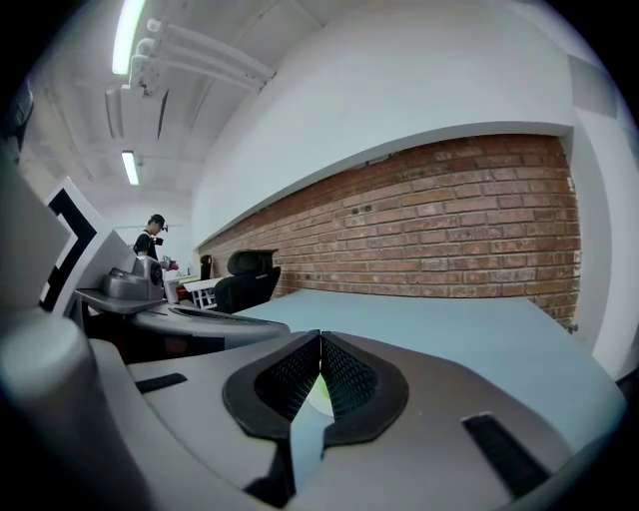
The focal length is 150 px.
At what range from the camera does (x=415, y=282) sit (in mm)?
596

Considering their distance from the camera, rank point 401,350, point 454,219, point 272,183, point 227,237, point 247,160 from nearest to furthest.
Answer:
point 401,350
point 454,219
point 272,183
point 247,160
point 227,237

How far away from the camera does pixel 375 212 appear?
26.75 inches

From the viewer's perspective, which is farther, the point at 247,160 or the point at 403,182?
the point at 247,160

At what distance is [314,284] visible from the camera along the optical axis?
0.956 metres

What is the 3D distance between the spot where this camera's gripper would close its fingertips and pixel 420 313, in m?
0.525

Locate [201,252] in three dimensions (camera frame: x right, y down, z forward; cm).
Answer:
(-289.2, -10.4, 306.1)

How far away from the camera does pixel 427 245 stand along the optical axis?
557 millimetres

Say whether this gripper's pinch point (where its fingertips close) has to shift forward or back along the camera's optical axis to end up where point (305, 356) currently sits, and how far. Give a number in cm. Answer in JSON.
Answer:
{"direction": "back", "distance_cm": 2.1}

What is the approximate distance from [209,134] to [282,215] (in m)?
2.254

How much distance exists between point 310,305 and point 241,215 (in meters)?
1.084

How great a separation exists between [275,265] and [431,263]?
1.064m

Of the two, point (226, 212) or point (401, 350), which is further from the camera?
point (226, 212)

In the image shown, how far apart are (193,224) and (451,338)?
438.0cm

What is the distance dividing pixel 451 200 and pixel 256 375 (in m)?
0.754

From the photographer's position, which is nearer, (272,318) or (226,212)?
(272,318)

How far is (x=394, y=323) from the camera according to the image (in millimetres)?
433

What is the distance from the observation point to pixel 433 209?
526 mm

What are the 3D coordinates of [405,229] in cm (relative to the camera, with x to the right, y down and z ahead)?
(37.2, -12.0, 60.6)

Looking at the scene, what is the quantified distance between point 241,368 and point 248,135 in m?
1.739

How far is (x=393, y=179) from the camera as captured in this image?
0.608m

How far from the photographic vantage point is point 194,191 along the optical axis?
9.368 feet

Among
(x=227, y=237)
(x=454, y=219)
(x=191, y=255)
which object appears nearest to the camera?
(x=454, y=219)

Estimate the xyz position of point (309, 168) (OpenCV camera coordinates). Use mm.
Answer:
(-65, -468, 729)

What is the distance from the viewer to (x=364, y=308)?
585 millimetres

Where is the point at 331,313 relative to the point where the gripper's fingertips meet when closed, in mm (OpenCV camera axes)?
(50, 178, 474)

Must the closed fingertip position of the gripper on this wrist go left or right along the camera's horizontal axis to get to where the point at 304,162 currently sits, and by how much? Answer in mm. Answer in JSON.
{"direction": "left", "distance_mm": 88}
